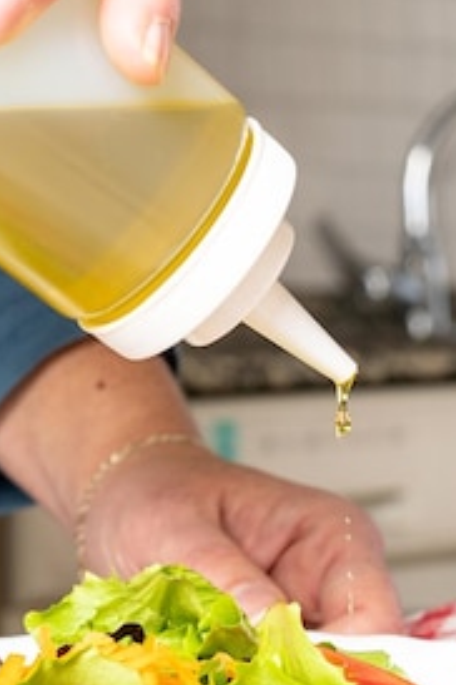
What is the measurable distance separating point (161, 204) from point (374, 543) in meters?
0.40

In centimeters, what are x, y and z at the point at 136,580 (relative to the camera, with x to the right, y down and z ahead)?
(-3, 9, 80)

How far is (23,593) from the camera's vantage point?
2.05m

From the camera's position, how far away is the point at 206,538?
1039 millimetres

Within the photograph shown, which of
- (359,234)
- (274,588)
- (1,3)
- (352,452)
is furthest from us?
(359,234)

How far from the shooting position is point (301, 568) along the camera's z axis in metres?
1.03

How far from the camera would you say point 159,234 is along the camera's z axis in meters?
0.68

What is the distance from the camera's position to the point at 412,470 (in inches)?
92.1

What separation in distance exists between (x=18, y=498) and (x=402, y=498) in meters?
1.07

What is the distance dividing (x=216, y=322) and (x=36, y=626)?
0.15 meters

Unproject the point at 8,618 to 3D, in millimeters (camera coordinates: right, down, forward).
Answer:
(-206, 259, 2043)

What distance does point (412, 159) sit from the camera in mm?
3125

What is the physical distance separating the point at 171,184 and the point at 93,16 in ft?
0.19

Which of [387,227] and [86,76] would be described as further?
[387,227]

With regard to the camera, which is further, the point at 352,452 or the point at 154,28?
the point at 352,452

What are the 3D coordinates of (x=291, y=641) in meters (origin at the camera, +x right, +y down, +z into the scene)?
(0.02, 0.10, 0.72)

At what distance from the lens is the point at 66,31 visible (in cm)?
67

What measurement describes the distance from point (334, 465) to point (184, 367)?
0.86 ft

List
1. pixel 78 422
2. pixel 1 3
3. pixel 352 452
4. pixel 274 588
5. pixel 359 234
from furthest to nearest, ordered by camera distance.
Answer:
pixel 359 234, pixel 352 452, pixel 78 422, pixel 274 588, pixel 1 3

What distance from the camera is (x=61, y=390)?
1.25 m

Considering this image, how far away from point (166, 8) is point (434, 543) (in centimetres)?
173

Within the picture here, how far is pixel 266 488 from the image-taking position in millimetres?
1073

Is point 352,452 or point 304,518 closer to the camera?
point 304,518
